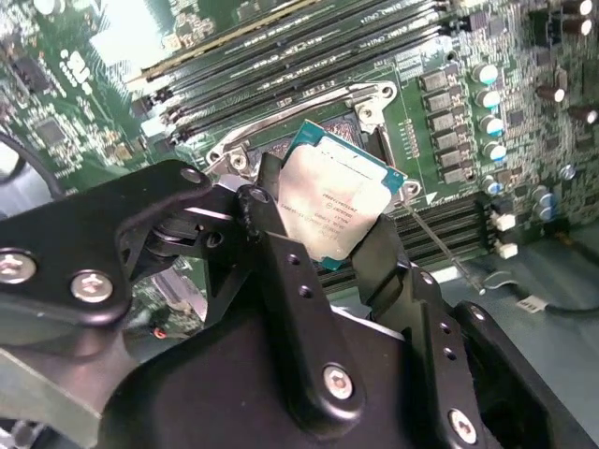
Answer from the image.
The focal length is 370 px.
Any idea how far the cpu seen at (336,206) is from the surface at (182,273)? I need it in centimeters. 13.9 cm
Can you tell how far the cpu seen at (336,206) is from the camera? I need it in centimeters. 14.4 cm
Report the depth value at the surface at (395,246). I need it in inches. 5.3 in
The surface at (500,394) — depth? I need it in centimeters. 9.5 cm
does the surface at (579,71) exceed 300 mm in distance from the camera nope
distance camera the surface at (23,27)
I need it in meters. 0.169 m
